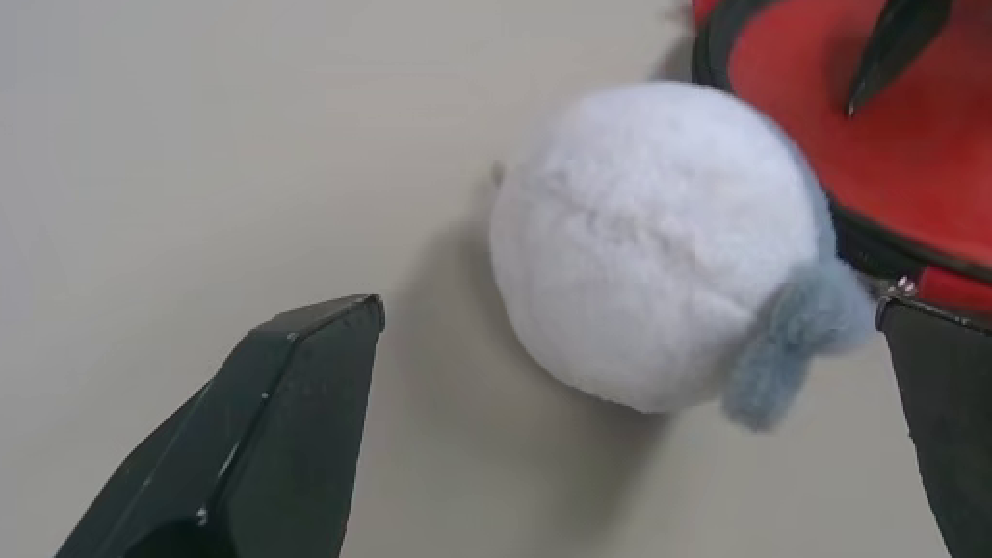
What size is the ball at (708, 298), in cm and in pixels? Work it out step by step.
True span ≈ 7.4 cm
Opposite edges: (547, 128), (797, 392)
Apparent span = sqrt((797 - 547)^2 + (392 - 128)^2) = 364 px
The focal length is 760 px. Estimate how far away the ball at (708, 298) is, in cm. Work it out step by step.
Distance from the camera = focal length * true span / apparent span = 760 * 7.4 / 364 = 15.5 cm
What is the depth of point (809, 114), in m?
0.252
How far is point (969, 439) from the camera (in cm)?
8.1
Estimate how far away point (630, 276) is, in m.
0.145
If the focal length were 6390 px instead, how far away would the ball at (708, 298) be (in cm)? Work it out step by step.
Distance from the camera = focal length * true span / apparent span = 6390 * 7.4 / 364 = 129.9 cm
